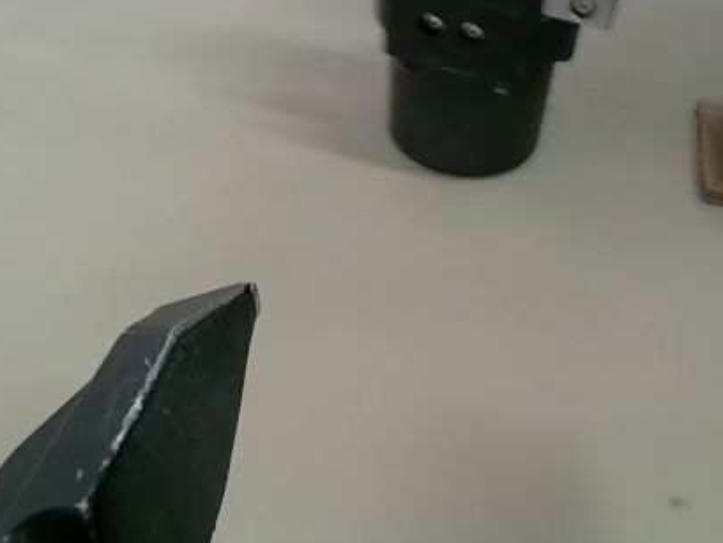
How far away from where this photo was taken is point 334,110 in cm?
22.7

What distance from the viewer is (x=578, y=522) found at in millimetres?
130

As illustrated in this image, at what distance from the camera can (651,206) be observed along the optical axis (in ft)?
0.640

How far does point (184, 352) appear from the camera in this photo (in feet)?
0.256

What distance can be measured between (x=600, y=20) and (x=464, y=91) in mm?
39

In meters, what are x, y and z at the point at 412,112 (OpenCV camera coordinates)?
(0.015, -0.045, 0.197)

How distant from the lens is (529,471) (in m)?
0.138

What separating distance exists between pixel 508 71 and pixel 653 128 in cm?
7.5

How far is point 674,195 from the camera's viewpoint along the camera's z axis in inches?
7.79

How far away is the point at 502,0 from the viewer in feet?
0.522

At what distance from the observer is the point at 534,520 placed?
132 millimetres

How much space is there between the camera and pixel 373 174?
20.6 centimetres

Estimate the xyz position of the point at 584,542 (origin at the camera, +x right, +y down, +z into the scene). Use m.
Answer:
(0.042, 0.051, 0.128)

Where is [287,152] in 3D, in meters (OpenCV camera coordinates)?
(-0.022, -0.036, 0.213)
